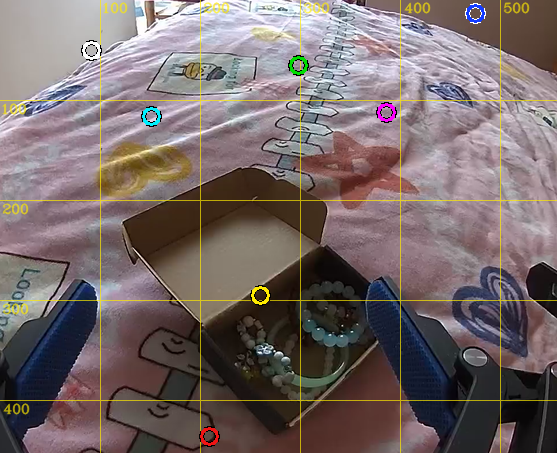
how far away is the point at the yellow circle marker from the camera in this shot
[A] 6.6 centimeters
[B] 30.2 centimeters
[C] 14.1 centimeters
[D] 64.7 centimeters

B

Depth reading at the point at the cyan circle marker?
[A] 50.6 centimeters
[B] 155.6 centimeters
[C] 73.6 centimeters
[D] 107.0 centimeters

A

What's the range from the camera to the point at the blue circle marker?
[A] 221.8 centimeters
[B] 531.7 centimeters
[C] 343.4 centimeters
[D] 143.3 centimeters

D

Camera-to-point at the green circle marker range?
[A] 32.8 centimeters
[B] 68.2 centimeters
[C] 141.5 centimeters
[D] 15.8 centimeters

B

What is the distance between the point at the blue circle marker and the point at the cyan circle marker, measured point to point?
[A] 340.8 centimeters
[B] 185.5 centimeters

B

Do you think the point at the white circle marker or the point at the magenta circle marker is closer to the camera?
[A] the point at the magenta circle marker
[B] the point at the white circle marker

A

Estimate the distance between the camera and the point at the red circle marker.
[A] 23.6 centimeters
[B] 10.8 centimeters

A

